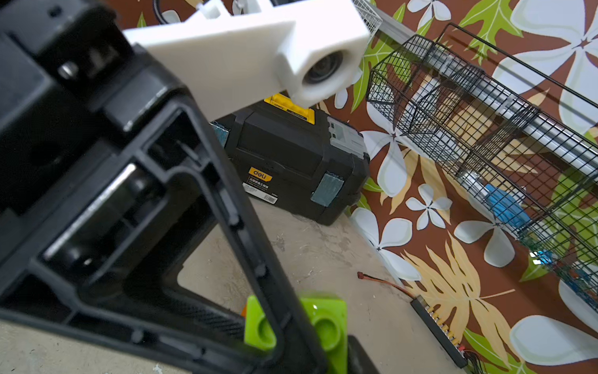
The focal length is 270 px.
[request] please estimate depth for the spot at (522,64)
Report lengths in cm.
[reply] 48.2 centimetres
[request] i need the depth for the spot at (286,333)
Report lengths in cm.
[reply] 6.9 centimetres
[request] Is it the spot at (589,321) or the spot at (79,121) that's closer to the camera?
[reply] the spot at (79,121)
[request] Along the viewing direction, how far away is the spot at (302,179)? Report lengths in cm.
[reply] 56.3 centimetres
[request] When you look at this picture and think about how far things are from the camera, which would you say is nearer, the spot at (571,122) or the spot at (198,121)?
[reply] the spot at (198,121)
